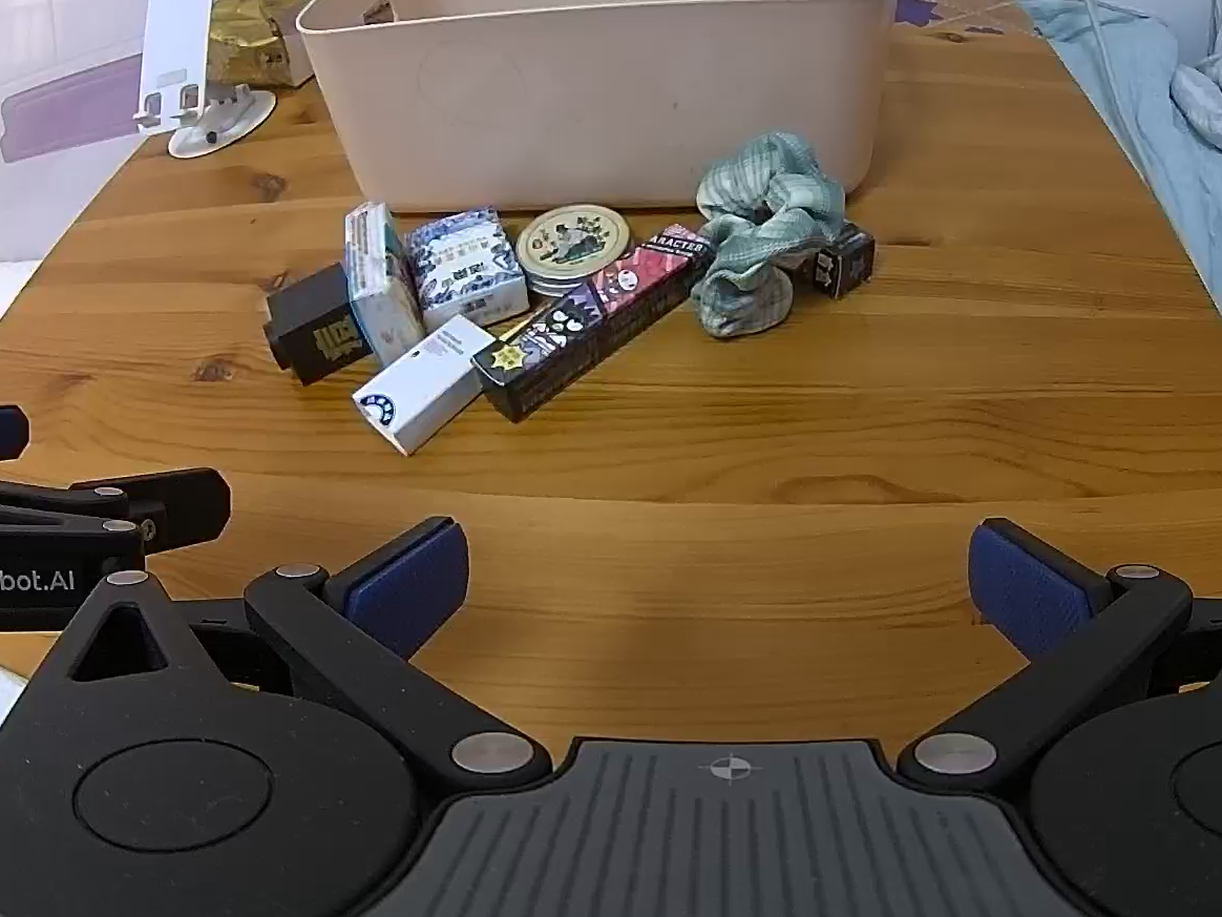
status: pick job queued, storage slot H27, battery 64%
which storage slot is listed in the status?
H27
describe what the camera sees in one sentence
An open black gripper with blue pads faces a cluster of small boxes, a round tin and a green plaid scrunchie in front of a large pale pink bin.
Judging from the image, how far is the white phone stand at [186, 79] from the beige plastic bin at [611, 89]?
About 35.7cm
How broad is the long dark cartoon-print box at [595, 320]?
About 3.2cm
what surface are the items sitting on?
a wooden table
